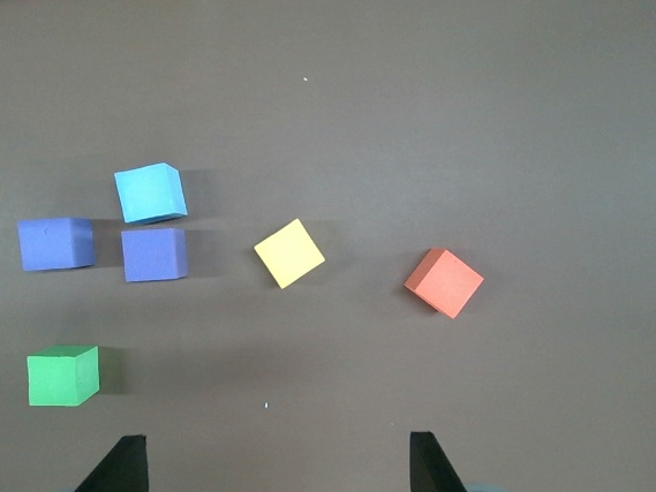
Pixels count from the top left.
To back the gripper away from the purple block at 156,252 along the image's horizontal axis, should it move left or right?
right
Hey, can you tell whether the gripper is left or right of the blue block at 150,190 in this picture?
right
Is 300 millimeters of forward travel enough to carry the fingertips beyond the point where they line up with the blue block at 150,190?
nope
